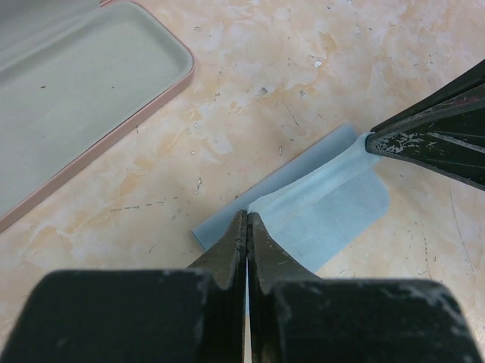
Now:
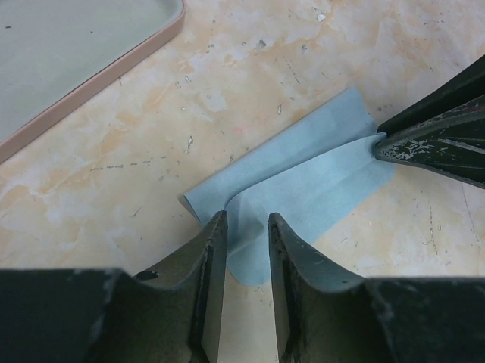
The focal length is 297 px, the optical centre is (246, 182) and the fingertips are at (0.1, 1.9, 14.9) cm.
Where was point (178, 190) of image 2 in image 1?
[188, 228]
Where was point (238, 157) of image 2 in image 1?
[241, 194]
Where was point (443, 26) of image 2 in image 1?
[432, 66]
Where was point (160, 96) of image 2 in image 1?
[172, 142]
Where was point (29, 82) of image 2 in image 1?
[59, 134]
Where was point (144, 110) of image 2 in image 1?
[158, 155]
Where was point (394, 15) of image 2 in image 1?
[385, 59]
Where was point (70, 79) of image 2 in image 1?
[94, 130]
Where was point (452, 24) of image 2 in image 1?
[441, 65]
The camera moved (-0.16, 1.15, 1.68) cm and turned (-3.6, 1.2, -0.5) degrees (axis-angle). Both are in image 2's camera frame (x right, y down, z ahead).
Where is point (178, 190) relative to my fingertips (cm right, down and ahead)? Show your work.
Match in image 1: (188, 228)
Lens distortion: small
With the camera's turn undone = (188, 228) rotated by (3.6, -1.2, 0.5) degrees = (182, 209)
Shift in y = 209 − 190 = 19 px
Pixels from centre = 209 − 182 = 27 px
Depth = (focal length × move down − pixels from centre × move ahead) ÷ shift = (297 × 1.15 − 27 × 1.68) ÷ 19 = (341.55 − 45.36) ÷ 19 = 296.19 ÷ 19 = 15.6 cm
Right of the camera = (x − centre x) × depth ÷ focal length = (178 − 246) × 15.6 ÷ 297 = -3.6 cm
Down from the camera = (y − centre y) × depth ÷ focal length = (190 − 182) × 15.6 ÷ 297 = 0.4 cm
From the fingertips = (right, down, depth) − fingertips = (-3.6, 0.4, 15.6) − (0.1, 1.9, 14.9) = (-3.7, -1.5, 0.7) cm
Between the fingers? no
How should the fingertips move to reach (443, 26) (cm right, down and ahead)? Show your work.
Match in image 1: (432, 66)
Lens distortion: small, but there's too little parallax to triangulate reliably
Estimated depth ≈ 25.1 cm
Right of the camera ≈ 16.9 cm
Down from the camera ≈ -13.4 cm
From the fingertips = (right, down, depth) − fingertips = (16.9, -13.4, 25.1) − (0.1, 1.9, 14.9) = (16.8, -15.3, 10.2) cm
Between the fingers? no
